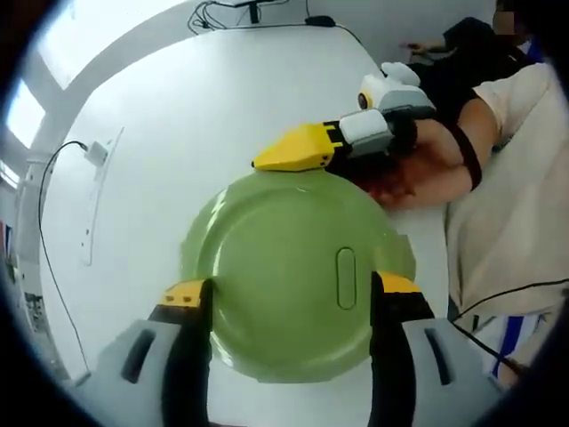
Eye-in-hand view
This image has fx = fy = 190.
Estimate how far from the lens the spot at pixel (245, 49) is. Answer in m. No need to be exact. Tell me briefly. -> Depth: 0.33 meters.
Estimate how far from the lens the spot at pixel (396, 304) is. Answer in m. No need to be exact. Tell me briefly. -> Depth: 0.07 meters.
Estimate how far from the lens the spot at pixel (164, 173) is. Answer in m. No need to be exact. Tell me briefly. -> Depth: 0.22 meters.
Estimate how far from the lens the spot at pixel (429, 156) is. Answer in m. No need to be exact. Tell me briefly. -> Depth: 0.13 meters.
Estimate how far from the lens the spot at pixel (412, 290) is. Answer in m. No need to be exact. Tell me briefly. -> Depth: 0.08 meters.
